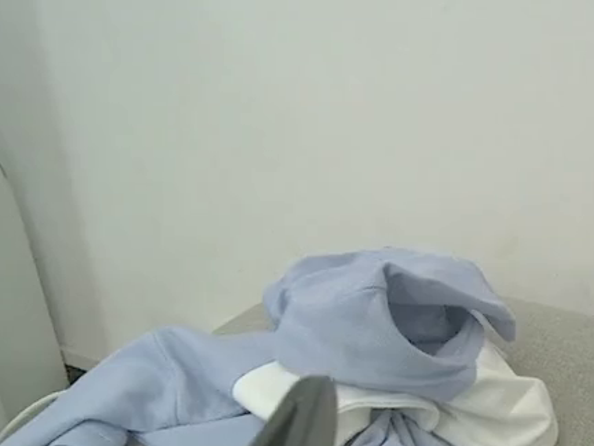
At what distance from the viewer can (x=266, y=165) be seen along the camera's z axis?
2.613 ft

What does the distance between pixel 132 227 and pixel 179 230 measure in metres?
0.076

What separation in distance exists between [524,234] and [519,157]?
0.254 ft

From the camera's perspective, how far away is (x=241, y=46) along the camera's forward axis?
2.488 feet

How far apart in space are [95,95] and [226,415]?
1.982ft

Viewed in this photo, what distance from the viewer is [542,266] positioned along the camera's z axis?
0.644 metres

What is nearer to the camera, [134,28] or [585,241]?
[585,241]

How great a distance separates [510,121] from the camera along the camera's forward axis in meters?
0.616

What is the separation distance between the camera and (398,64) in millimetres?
663

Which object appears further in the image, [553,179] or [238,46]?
[238,46]

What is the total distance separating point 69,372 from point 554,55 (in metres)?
0.900

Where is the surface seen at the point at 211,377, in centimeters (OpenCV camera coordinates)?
(-4.5, 8.4, 38.6)

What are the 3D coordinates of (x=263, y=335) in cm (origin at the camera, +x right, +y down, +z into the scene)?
(-1.9, 6.6, 41.1)

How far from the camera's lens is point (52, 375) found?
3.587 feet

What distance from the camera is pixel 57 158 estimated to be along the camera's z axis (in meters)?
0.981

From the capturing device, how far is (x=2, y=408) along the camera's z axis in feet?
3.254

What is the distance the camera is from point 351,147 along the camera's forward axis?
0.725 meters

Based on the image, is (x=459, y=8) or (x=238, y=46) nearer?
(x=459, y=8)

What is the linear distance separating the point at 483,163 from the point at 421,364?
0.398 meters

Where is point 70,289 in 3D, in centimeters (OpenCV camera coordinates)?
(-30.9, 9.9, 107.6)

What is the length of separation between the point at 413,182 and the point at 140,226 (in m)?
0.396
